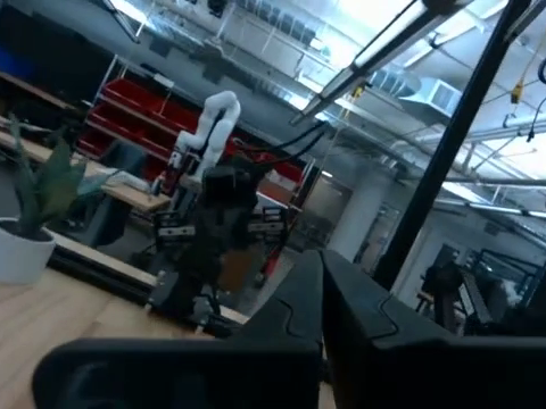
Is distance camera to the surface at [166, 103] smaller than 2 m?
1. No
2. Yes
1.
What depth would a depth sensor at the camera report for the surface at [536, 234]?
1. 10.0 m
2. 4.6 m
2.
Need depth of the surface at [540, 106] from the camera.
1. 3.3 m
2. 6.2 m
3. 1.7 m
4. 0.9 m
1.
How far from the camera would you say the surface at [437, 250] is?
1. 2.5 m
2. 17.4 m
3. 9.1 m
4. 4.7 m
4.
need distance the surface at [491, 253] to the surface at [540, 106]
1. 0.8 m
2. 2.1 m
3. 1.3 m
2.
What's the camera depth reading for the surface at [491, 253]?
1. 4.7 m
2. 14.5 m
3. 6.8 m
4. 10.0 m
1.
